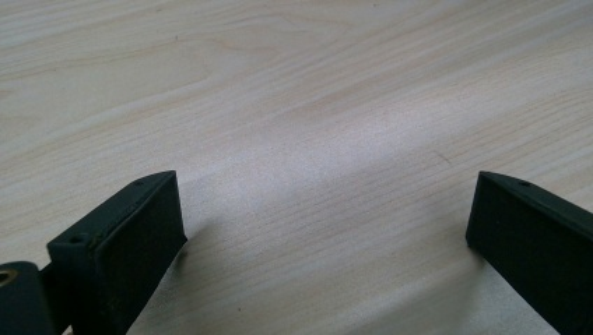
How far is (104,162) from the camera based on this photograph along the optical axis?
0.161 meters

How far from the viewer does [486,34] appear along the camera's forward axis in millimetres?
201

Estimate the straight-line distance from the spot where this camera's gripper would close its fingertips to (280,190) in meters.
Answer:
0.040

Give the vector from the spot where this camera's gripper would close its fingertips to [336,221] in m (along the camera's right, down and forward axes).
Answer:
(0.009, 0.017, 0.027)

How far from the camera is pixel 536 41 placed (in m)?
0.197

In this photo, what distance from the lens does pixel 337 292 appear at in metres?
0.126

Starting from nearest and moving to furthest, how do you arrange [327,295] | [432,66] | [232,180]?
[327,295], [232,180], [432,66]

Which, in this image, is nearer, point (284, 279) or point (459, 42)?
point (284, 279)

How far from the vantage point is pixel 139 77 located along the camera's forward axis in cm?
19.1

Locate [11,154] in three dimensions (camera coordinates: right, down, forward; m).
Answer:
(-0.156, -0.008, 0.165)

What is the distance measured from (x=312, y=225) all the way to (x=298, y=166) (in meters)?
0.032

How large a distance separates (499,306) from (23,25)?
0.338m

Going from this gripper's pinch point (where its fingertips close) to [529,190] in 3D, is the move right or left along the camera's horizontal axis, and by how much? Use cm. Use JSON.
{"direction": "right", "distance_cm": 5.4}

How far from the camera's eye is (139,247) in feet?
0.252

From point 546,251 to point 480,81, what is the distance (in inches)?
5.45

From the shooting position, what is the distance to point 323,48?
0.649 ft

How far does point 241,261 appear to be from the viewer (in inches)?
5.25

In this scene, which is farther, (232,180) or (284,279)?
(232,180)

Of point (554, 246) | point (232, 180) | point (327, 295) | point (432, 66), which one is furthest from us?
point (432, 66)

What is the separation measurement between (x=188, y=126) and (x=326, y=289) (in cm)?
11.3

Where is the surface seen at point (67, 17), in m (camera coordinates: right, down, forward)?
(-0.170, -0.112, 0.223)

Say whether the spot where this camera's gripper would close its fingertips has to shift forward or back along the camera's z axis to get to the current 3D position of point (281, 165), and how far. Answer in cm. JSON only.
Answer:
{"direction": "forward", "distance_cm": 4.3}

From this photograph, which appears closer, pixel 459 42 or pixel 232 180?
pixel 232 180

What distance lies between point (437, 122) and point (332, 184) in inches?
2.79

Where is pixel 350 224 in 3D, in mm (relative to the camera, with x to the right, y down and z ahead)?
(25, 26, 140)

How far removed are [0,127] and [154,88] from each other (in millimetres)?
88

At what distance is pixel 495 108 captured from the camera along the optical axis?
171 millimetres
